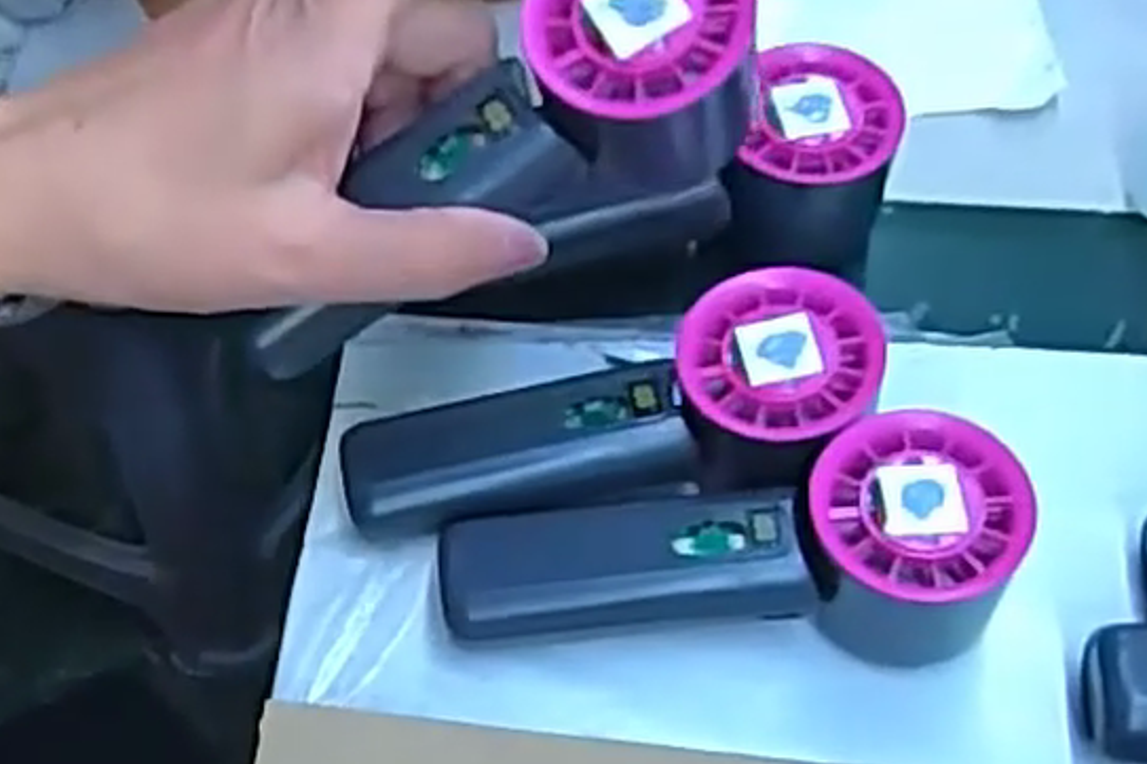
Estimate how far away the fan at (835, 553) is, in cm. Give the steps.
Opposite edges: (440, 538), (1035, 538)
True size ≈ 16.5 cm
Apparent size = 1035 - 440 = 595 px
Focal length ≈ 1460 px
Depth = focal length · true size / apparent size = 1460 · 16.5 / 595 = 40.5 cm
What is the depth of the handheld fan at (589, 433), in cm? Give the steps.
Opposite edges: (358, 532), (884, 328)
True size ≈ 16.5 cm
Apparent size = √((884 - 358)² + (532 - 328)²) = 564 px
Depth = focal length · true size / apparent size = 1460 · 16.5 / 564 = 42.7 cm
